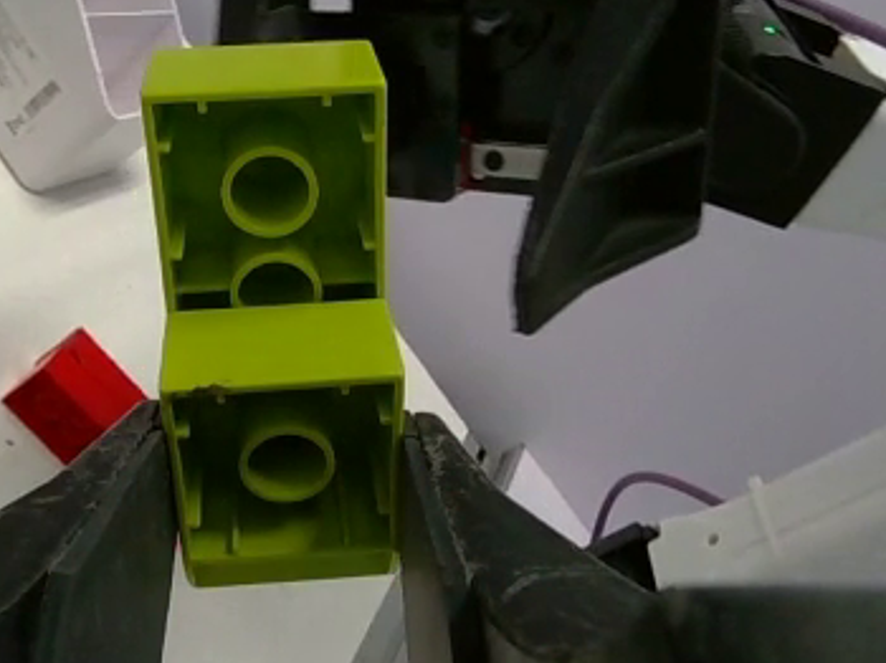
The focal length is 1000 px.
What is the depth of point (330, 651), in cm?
52.8
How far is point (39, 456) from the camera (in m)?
0.44
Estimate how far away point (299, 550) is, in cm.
14.1
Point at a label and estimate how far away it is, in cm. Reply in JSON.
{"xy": [8, 79], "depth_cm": 51.3}
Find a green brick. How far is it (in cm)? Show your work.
Pixel: (279, 398)
Edges: (276, 307), (294, 578)
Size in pixels = sqrt((294 - 276)**2 + (578 - 307)**2) = 272 px
Physical size ~ 3.9 cm
Depth = focal length * physical size / size in pixels = 1000 * 3.9 / 272 = 14.3 cm
